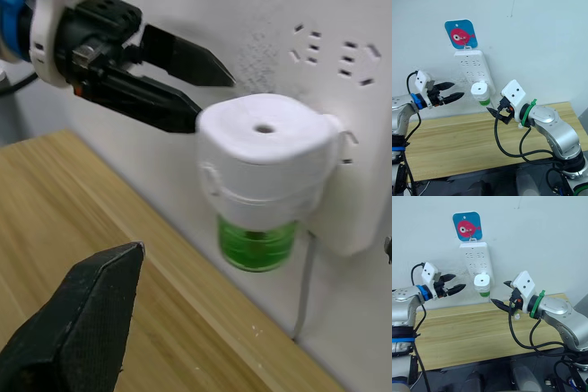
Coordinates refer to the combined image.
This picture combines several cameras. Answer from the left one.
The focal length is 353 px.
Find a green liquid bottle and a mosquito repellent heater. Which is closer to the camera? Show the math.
Green liquid bottle: at (258, 241), depth ≈ 18.3 cm
Mosquito repellent heater: at (266, 150), depth ≈ 14.7 cm
Depths: 14.7 < 18.3
Answer: mosquito repellent heater
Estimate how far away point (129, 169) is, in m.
0.507
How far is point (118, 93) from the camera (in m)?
0.209
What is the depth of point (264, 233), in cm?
17.7
